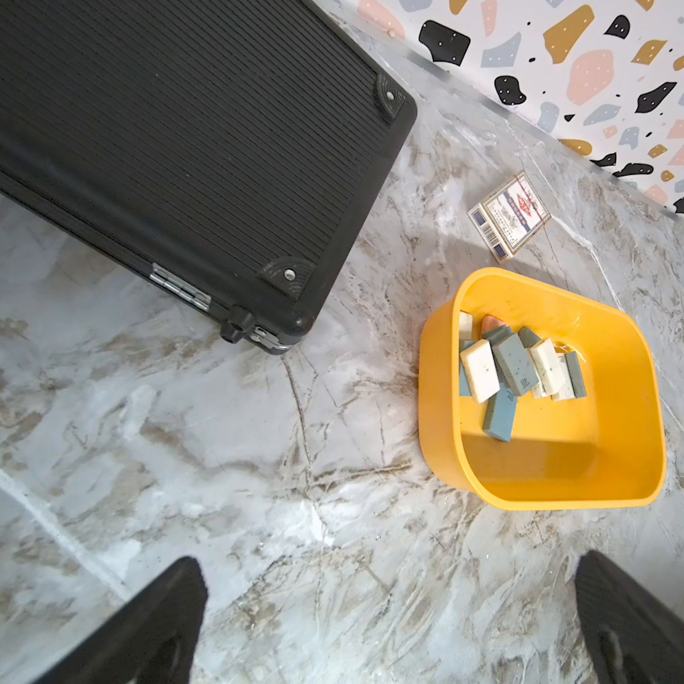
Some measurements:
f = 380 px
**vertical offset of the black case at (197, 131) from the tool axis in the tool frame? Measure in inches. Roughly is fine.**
up 4

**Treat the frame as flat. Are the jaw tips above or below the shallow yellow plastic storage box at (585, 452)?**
below

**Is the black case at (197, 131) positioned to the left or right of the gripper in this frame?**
left

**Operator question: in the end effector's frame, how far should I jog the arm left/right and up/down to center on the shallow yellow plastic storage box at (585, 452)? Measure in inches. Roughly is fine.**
right 8, then down 7

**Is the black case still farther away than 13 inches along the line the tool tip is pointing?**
no

